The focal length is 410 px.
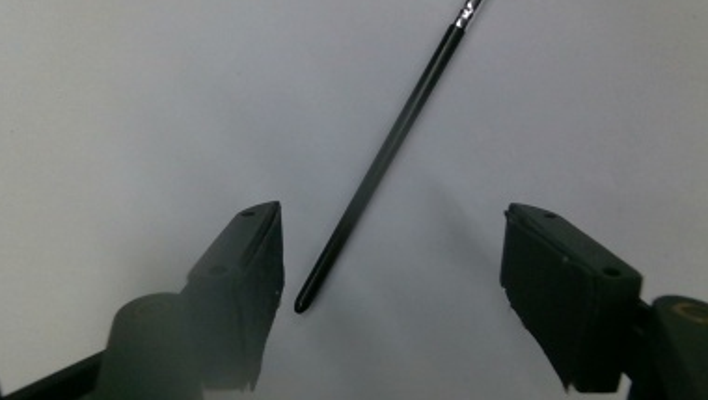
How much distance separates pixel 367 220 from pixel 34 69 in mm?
145

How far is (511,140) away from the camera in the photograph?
0.14 metres

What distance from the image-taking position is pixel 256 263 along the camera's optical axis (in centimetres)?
7.9

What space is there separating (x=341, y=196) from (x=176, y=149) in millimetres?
67

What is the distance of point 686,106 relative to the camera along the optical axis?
13.1 centimetres

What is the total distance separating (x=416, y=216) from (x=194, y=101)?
0.09 m

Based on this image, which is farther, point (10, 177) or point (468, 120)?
point (10, 177)

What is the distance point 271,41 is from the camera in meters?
0.15

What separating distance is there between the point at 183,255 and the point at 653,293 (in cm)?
17.1

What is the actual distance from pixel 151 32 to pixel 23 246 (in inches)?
4.09

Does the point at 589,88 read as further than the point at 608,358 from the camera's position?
Yes

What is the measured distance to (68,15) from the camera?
0.16m

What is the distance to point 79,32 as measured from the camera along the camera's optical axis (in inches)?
6.18

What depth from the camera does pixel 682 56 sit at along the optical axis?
13.0cm

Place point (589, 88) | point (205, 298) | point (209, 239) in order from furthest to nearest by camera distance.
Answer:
1. point (209, 239)
2. point (589, 88)
3. point (205, 298)

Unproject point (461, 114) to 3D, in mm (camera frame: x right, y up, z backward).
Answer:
(37, 30, -141)

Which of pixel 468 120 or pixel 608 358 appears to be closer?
pixel 608 358

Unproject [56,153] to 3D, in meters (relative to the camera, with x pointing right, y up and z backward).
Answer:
(-0.119, 0.019, -0.162)

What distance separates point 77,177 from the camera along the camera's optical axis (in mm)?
162

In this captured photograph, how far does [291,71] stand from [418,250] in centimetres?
7.9

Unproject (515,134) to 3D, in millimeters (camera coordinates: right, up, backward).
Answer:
(55, 22, -139)

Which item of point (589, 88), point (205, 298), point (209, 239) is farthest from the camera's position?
point (209, 239)

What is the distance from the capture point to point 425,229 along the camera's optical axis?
145 millimetres
